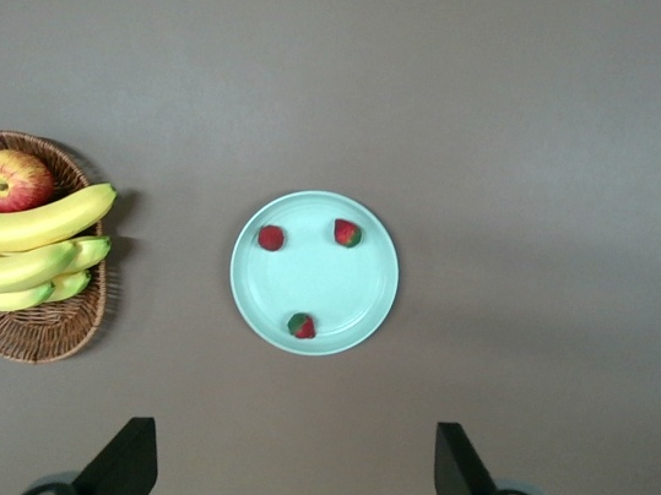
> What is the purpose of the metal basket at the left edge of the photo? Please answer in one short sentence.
The basket is brown and woven rather than metal, and it holds fruit.
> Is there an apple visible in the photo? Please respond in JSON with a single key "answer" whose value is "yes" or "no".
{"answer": "yes"}
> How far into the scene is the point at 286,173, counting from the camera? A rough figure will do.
570mm
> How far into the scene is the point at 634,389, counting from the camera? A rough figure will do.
601mm
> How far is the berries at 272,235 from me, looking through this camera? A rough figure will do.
556mm
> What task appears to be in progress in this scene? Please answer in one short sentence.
The gripper appears to be handling fruit, probably placing it on or picking it up from a dish.
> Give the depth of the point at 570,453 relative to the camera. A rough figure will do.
616mm
